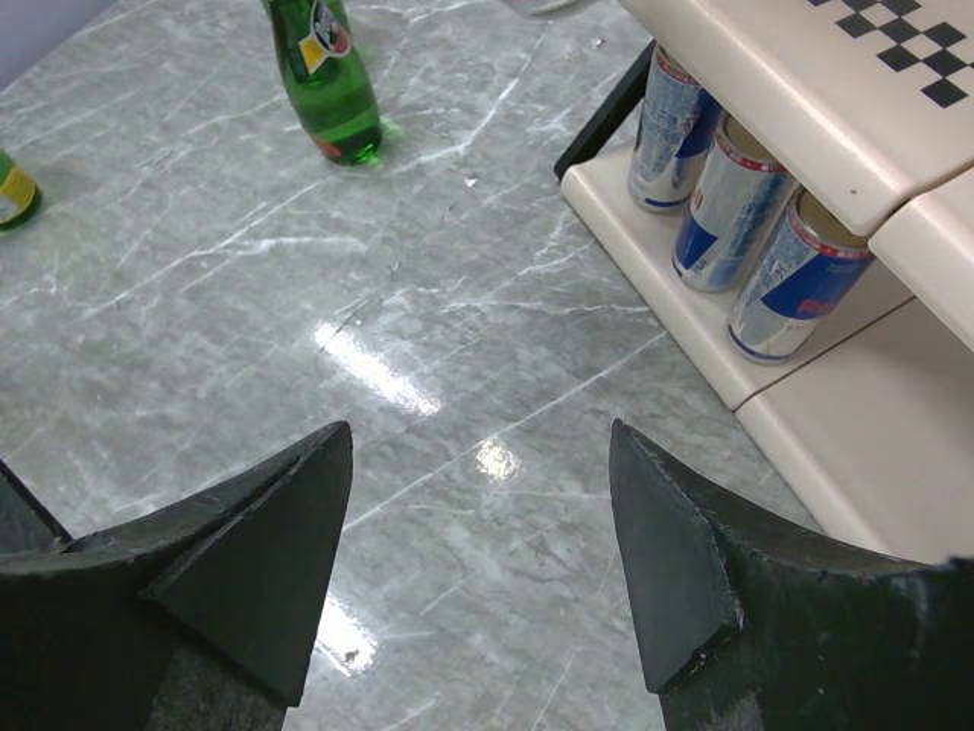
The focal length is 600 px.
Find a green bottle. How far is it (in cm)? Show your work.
Location: (323, 72)
Endpoints: (286, 90), (362, 65)
Size in pixels = sqrt((362 - 286)**2 + (90 - 65)**2) = 80 px
Real size ~ 6.4 cm
Depth = focal length * real size / size in pixels = 600 * 6.4 / 80 = 48.0 cm
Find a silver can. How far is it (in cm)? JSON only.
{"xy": [677, 118], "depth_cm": 37.6}
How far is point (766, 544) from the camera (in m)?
0.074
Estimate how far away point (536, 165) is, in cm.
52.5
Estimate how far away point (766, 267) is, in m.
0.342
